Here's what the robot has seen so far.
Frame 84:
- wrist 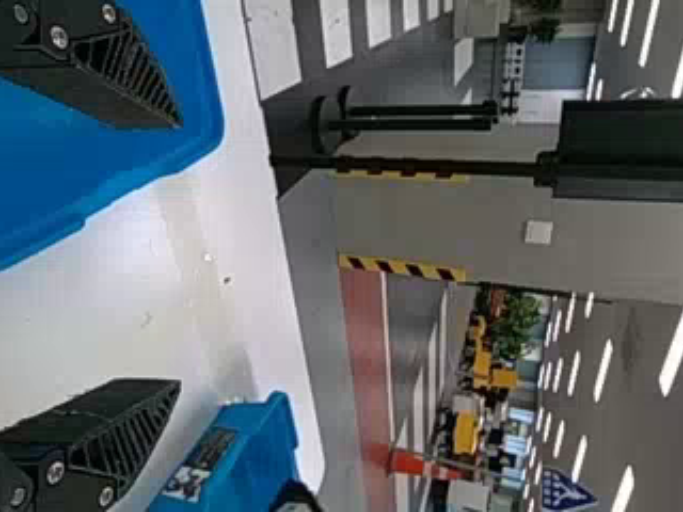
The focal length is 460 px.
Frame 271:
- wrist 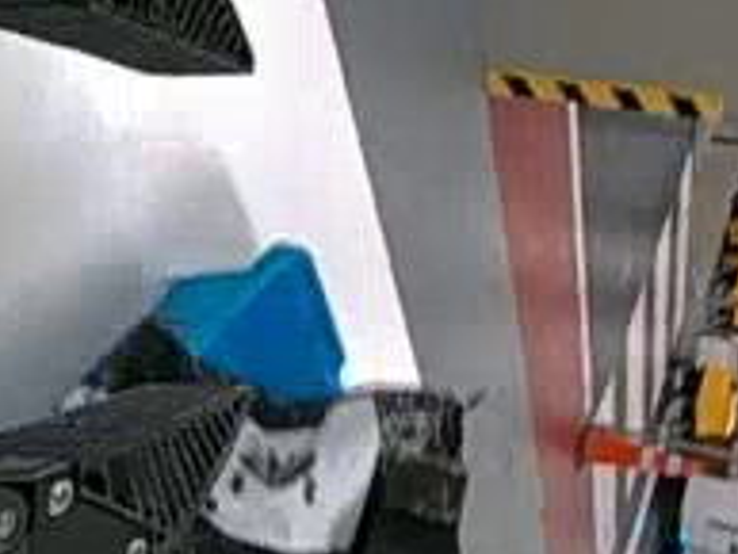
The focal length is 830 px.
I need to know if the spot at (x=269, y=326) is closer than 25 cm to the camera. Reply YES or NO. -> NO.
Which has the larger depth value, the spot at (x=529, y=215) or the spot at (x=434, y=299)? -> The spot at (x=529, y=215).
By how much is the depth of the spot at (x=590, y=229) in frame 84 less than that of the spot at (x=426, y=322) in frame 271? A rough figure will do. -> 49 cm.
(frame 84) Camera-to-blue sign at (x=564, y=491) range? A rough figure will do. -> About 414 cm.
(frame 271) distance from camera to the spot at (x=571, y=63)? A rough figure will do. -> About 252 cm.
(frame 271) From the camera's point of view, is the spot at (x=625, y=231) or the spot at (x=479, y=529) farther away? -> The spot at (x=625, y=231).
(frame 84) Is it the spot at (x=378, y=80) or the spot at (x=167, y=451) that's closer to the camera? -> The spot at (x=167, y=451).
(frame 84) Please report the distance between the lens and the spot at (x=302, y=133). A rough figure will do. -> About 233 cm.
